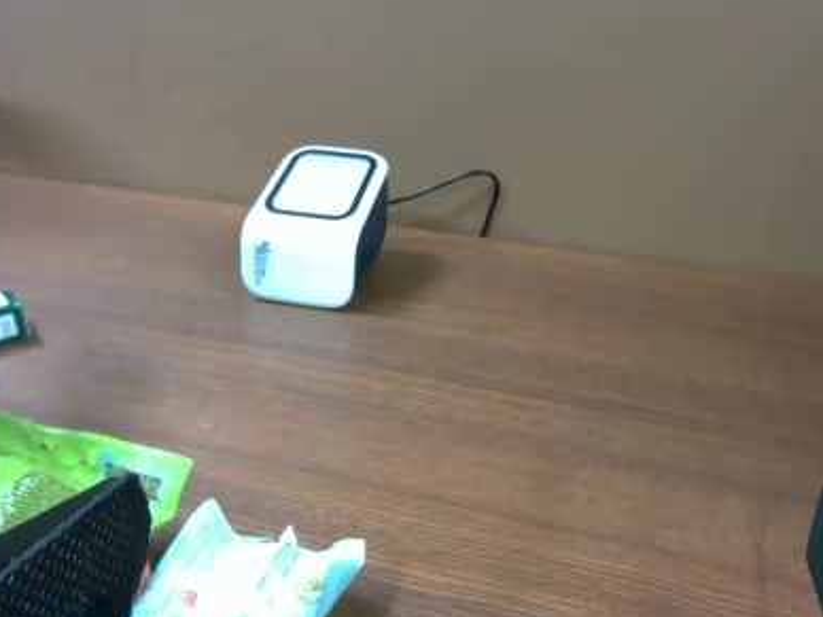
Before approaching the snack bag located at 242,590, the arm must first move 89 mm to the left and 147 mm down.
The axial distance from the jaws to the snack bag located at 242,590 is 109 mm.
